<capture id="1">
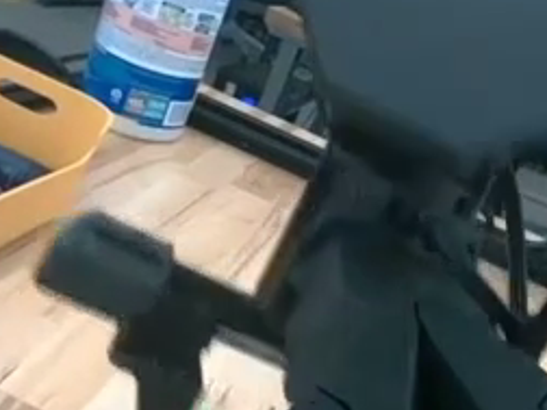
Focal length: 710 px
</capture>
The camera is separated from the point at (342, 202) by 0.21 meters.
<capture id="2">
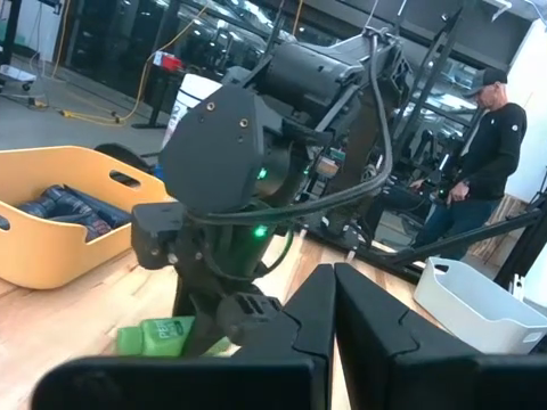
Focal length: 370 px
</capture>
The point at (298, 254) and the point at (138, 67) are 4.80 meters apart.
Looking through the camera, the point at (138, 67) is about 4.75 meters away.
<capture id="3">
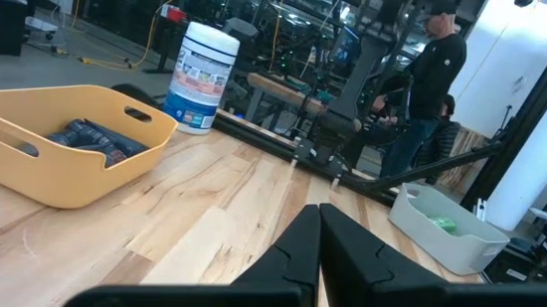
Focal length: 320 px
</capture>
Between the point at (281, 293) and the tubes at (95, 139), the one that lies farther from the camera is the tubes at (95, 139).
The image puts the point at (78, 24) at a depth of 4.79 meters.
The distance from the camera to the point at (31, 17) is 3.74 meters.
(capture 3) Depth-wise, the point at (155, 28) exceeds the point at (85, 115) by 4.26 meters.
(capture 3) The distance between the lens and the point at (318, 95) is 2.12 meters.
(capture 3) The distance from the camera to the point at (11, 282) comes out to 0.25 meters.
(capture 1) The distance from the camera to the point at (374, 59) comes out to 0.14 meters.
